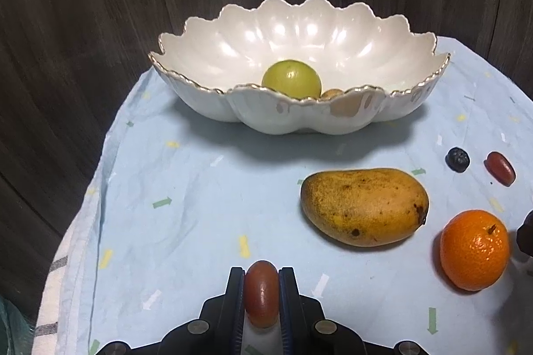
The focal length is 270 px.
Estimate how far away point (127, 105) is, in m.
0.27
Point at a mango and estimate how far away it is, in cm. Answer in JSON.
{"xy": [361, 208], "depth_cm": 13.3}
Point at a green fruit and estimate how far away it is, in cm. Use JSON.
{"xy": [292, 78], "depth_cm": 18.5}
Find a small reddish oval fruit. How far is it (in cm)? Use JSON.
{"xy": [260, 296], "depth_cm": 10.9}
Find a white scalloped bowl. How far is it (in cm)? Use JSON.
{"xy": [386, 70], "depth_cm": 25.2}
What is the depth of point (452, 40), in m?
0.33
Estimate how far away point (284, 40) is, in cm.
30.7
